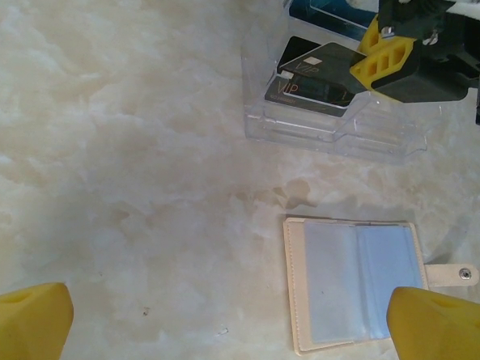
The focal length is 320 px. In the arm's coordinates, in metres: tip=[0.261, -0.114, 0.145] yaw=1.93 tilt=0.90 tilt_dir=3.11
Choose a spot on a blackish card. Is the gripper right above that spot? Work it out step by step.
Blackish card: at (317, 61)
Going straight down, the gripper lands at: (141, 301)
Gap right in the picture ≈ 0.099 m
Gap up in the picture ≈ 0.170 m
Picture right, in the arm's axes = (cos(yaw), sin(yaw)) = (cos(1.93), sin(1.93)) = (-0.352, 0.936)
Picture up, in the arm's axes = (-sin(yaw), cos(yaw)) = (-0.936, -0.352)
Move = gap right × picture right + gap up × picture up = 0.099 × (-0.352, 0.936) + 0.170 × (-0.936, -0.352) = (-0.194, 0.033) m
New position = tip + move = (0.261, -0.114) + (-0.194, 0.033) = (0.067, -0.081) m
Distance to move = √((-0.194)² + 0.033²) = 0.197 m
Lined up (within 0.02 m)? 0.197 ≥ 0.02, so no
